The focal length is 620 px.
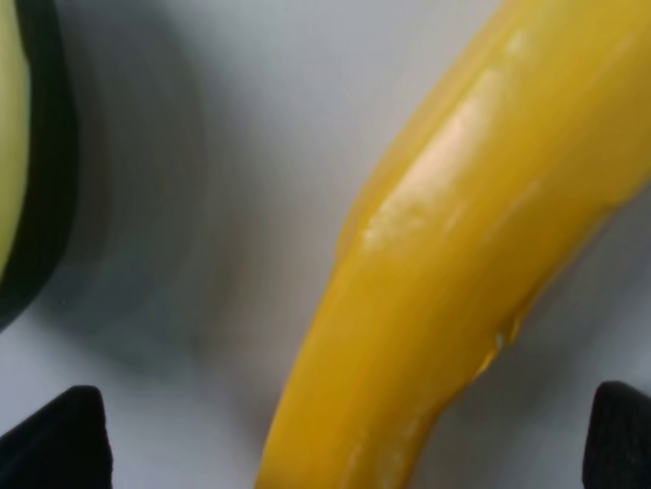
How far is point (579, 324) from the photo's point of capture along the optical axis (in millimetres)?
134

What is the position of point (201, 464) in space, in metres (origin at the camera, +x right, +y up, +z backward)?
(-0.032, -0.055, -0.159)

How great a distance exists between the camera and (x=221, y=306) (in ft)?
0.47

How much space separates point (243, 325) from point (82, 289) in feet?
0.13

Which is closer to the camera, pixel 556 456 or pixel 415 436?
pixel 415 436

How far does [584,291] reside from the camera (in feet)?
0.43

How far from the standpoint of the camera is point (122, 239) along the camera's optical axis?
5.61 inches

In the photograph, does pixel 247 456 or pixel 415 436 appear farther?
pixel 247 456

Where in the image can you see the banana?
(449, 275)

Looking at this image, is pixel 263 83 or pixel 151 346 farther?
pixel 151 346

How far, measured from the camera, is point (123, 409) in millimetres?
158

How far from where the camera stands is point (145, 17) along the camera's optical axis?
12.6cm

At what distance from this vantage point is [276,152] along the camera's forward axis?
0.430 ft

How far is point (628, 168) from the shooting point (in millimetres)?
96

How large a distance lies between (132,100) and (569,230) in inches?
3.56

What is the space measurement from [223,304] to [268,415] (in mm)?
30

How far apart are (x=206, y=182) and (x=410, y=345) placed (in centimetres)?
5.9

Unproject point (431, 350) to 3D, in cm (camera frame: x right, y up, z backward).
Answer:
(1.8, -1.8, -10.7)
